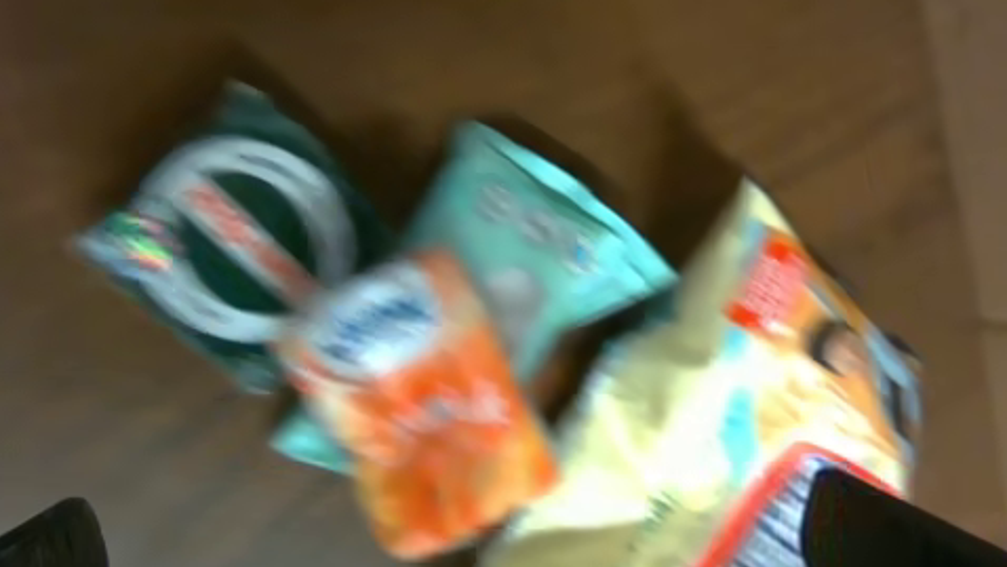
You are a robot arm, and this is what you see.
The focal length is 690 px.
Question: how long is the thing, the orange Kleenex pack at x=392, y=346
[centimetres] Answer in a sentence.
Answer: In the real world, the longest dimension of the orange Kleenex pack at x=392, y=346 is about 7.8 centimetres.

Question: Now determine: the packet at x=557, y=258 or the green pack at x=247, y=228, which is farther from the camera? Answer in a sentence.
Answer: Of the packet at x=557, y=258 and the green pack at x=247, y=228, the one farther from the camera is the packet.

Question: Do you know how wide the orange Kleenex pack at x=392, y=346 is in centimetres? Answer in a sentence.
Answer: A gripper closing on the orange Kleenex pack at x=392, y=346 needs an opening of about 4.8 centimetres.

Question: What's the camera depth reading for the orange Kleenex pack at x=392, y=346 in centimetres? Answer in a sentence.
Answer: Measured from the camera, the orange Kleenex pack at x=392, y=346 is 17.4 centimetres away.

